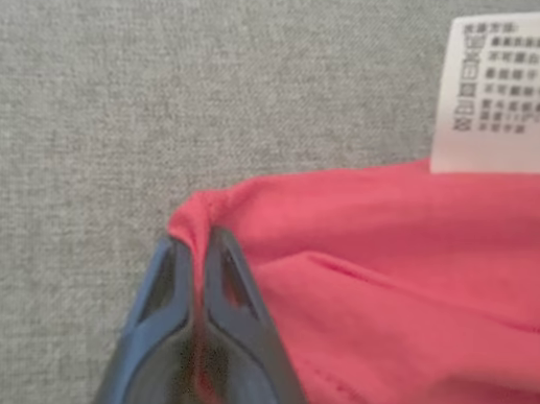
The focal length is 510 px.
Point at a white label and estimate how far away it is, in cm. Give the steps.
Pixel: (523, 65)
Opposite edges: (519, 172), (521, 13)
Span in the image = sqrt((521 - 519)**2 + (172 - 13)**2) = 159 px
True span ~ 3.1 cm
Distance = focal length * true span / span in the image = 510 * 3.1 / 159 = 9.9 cm
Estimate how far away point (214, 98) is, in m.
0.119
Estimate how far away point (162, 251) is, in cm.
9.2
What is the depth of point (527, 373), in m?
0.089
